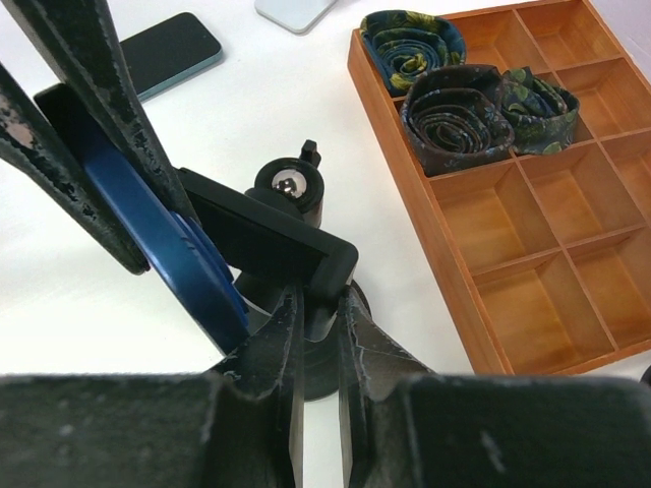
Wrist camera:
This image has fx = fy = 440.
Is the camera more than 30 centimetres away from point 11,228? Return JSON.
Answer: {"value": true}
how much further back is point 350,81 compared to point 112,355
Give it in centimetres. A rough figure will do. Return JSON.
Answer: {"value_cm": 12}
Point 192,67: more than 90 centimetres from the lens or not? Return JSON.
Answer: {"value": false}
